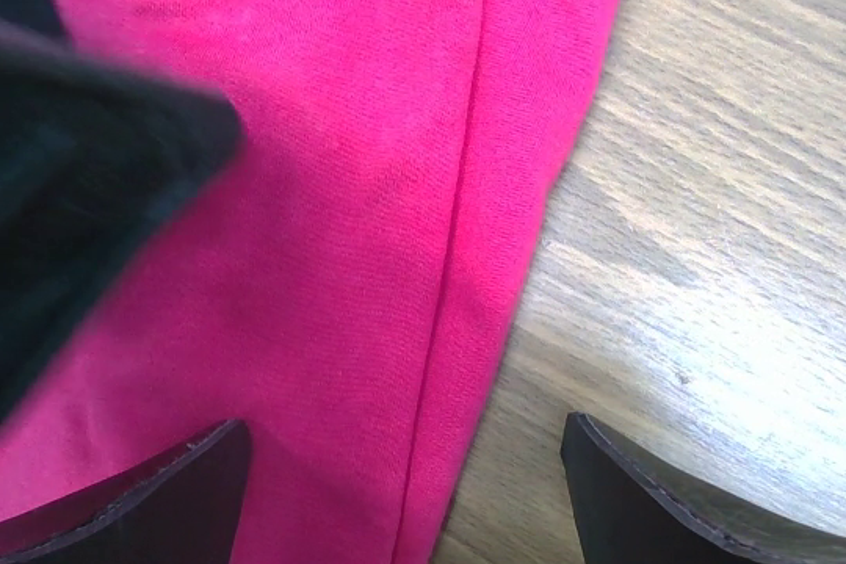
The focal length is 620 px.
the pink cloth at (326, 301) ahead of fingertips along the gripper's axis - 2.4 centimetres
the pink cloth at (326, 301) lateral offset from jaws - Left by 1.9 centimetres
